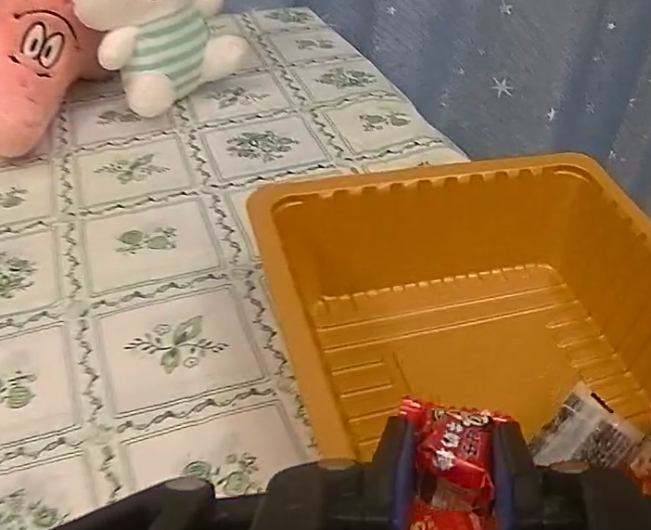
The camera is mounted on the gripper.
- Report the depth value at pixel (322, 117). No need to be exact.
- 57cm
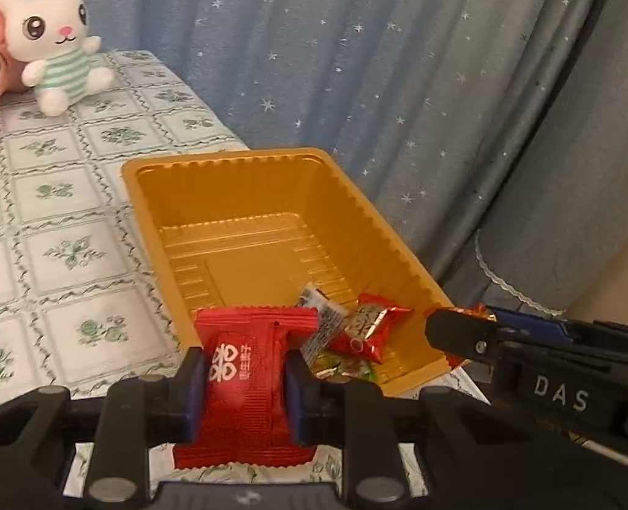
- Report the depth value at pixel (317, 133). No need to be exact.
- 110cm
